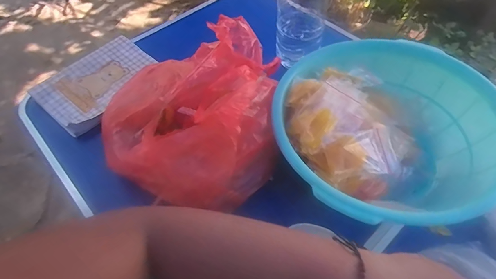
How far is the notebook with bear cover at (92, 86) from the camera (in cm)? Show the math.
Edges: (53, 117), (130, 40)
Actual size ≈ 20.2 cm
Apparent size = √((130 − 53)² + (117 − 40)²) = 109 px
Focal length ≈ 330 px
Distance = focal length × actual size / apparent size = 330 × 20.2 / 109 = 61.2 cm
